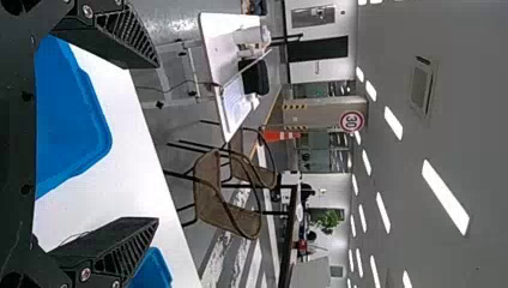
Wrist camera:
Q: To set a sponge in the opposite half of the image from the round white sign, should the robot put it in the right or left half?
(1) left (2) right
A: 1
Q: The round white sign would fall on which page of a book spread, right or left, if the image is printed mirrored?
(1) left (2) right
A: 1
